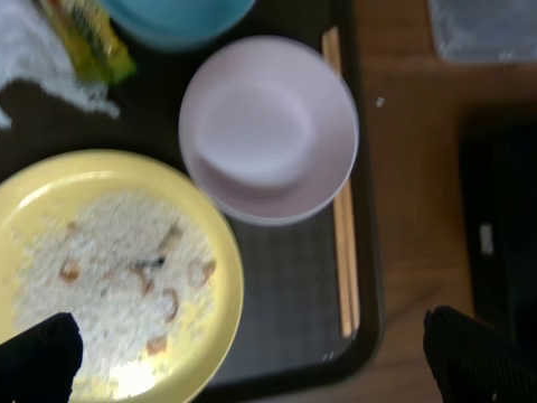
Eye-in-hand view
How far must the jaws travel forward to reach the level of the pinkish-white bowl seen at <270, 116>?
20.9 centimetres
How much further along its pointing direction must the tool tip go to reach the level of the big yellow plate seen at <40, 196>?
14.8 centimetres
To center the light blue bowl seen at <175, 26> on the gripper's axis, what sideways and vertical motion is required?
left: 5.2 centimetres / up: 7.1 centimetres
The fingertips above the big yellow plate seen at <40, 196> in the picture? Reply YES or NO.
NO
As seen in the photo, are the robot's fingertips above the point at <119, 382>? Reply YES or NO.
YES
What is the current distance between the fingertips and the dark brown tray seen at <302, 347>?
21.0 centimetres
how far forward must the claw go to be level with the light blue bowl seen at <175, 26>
22.3 centimetres
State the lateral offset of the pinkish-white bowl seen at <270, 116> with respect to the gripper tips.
right: 1.8 centimetres
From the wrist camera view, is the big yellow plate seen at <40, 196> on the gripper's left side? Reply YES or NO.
YES
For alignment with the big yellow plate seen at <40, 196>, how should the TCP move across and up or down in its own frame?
left: 13.7 centimetres / down: 3.1 centimetres
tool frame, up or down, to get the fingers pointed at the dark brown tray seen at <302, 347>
down
